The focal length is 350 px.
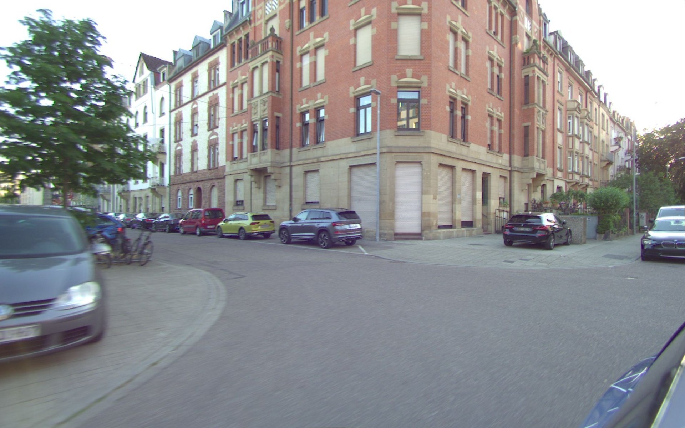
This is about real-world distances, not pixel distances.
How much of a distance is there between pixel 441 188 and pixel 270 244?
30.1 ft

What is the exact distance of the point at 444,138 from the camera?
1829 cm

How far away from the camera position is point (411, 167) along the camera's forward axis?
17.7 meters

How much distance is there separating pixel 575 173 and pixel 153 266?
38230mm

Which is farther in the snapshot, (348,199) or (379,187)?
(348,199)

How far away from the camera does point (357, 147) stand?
61.8 feet

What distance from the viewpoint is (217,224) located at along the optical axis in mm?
21609

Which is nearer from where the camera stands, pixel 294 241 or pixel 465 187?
pixel 294 241

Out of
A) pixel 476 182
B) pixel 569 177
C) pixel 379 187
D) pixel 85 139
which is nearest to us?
pixel 85 139

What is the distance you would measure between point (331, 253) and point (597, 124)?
43833mm

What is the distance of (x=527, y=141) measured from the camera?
2741 centimetres

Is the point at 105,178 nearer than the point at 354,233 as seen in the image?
Yes

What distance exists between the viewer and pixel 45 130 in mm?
8825

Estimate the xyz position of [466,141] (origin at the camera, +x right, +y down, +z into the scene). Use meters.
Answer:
(7.19, -3.68, 19.85)

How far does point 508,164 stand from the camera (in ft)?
78.4

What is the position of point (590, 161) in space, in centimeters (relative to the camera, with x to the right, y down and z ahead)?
(2782, -510, 3903)

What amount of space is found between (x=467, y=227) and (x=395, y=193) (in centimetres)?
525

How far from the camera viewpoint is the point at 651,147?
4887cm

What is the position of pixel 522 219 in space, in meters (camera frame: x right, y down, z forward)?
(7.44, 0.39, 14.25)

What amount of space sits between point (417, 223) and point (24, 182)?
50.5 ft

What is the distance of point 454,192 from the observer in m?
19.4

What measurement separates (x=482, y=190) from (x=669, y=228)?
30.9 ft

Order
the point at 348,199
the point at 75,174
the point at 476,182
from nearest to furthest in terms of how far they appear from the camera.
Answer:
the point at 75,174
the point at 348,199
the point at 476,182
